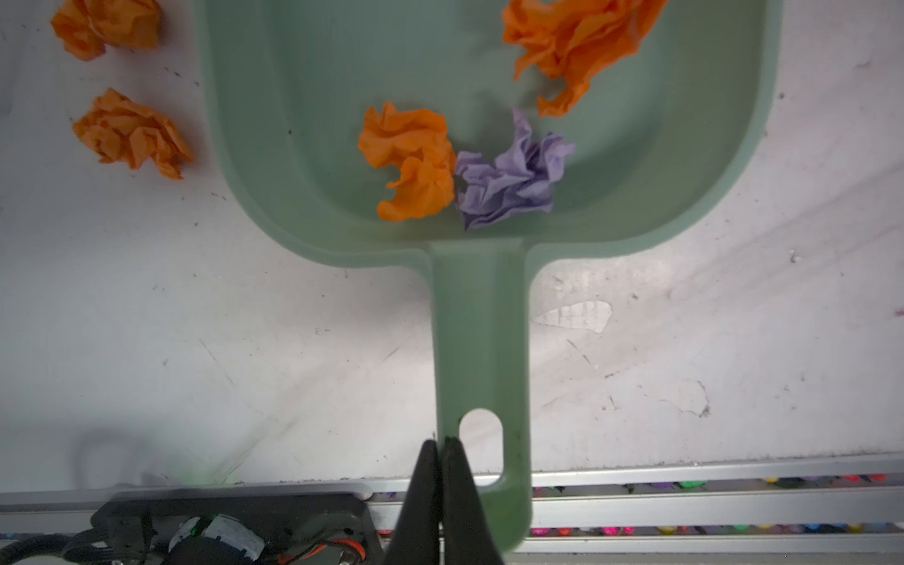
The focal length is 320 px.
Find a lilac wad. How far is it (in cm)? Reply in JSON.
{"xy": [510, 189], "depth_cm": 10.2}
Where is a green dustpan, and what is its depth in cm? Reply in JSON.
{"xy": [299, 61], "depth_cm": 10.7}
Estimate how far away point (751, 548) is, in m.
0.17
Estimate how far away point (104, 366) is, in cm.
17.6
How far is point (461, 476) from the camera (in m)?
0.08
